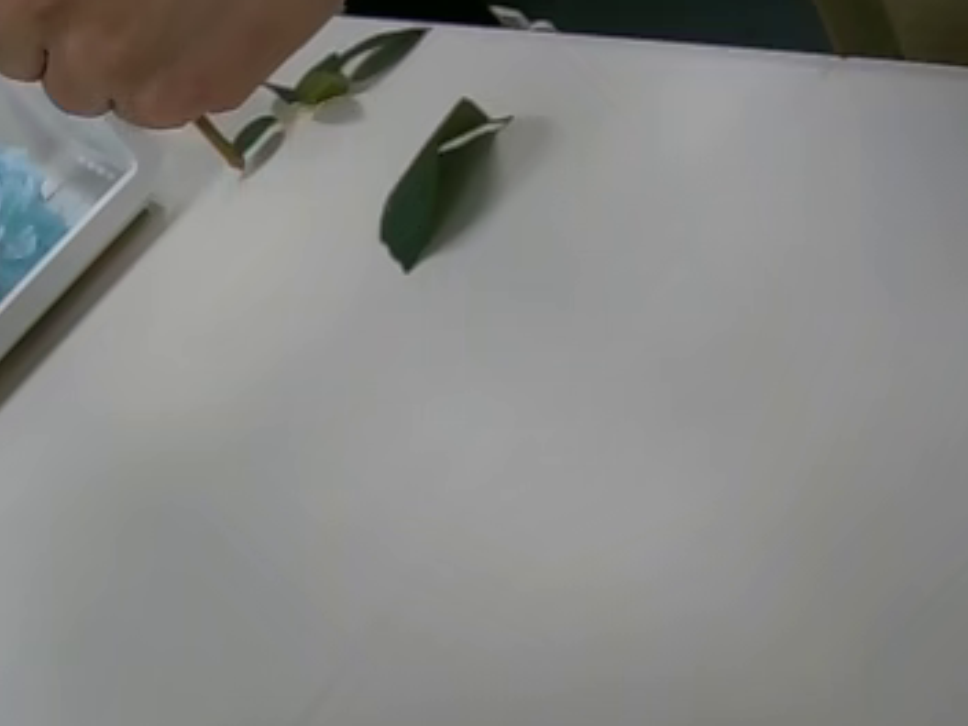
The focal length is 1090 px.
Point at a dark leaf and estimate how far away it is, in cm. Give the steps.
Pixel: (372, 59)
Edges: (346, 76), (420, 27)
Size in the image = sqrt((420 - 346)^2 + (76 - 27)^2) = 89 px
True size: about 6.1 cm
Depth = focal length * true size / size in the image = 1090 * 6.1 / 89 = 74.7 cm
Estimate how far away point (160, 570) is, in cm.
55.5
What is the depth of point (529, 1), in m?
2.32
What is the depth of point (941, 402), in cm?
37.6
